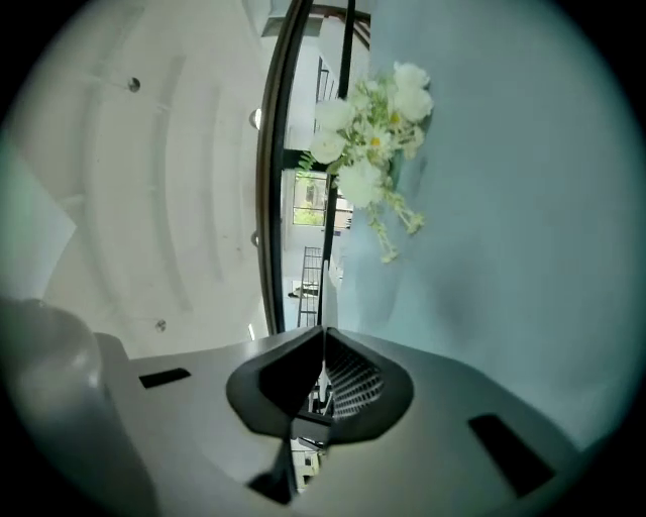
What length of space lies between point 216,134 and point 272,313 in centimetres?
466.3

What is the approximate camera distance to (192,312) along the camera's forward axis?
2770mm

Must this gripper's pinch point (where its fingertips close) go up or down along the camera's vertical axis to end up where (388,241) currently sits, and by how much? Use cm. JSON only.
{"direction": "up", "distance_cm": 6.7}

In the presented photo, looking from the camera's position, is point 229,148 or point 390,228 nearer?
point 390,228

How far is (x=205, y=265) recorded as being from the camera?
3381 mm

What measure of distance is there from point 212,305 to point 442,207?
4468 millimetres

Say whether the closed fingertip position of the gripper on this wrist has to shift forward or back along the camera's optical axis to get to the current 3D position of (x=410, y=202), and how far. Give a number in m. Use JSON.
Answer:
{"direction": "forward", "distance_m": 0.026}

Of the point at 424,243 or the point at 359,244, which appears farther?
the point at 359,244

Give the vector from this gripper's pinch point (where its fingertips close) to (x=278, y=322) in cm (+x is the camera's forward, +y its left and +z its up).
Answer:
(50.4, 19.2, -24.5)

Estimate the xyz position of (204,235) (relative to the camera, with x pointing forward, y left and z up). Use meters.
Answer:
(3.279, 3.054, 0.463)

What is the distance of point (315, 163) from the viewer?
418 mm

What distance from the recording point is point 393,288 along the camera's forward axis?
160 millimetres

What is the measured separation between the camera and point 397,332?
5.59 inches

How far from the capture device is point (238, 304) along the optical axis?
11.906 ft

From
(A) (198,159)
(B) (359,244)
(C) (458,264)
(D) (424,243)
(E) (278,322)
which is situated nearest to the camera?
(C) (458,264)

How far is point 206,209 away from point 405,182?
14.641 feet

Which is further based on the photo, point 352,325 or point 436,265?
point 352,325

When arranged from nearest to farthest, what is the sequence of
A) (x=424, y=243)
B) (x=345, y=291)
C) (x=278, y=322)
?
(x=424, y=243)
(x=345, y=291)
(x=278, y=322)

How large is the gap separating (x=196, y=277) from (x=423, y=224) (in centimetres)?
441.7

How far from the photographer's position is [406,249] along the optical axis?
0.461ft

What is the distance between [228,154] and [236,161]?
15.61 inches

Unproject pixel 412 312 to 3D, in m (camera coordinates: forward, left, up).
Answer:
(0.124, -0.081, -0.054)

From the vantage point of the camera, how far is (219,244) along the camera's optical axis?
3.877 meters

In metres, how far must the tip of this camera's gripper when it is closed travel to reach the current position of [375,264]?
0.133

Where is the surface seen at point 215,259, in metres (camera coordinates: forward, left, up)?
(3.750, 3.059, -0.144)

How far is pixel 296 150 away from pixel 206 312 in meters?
4.120

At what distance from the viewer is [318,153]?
0.161 meters
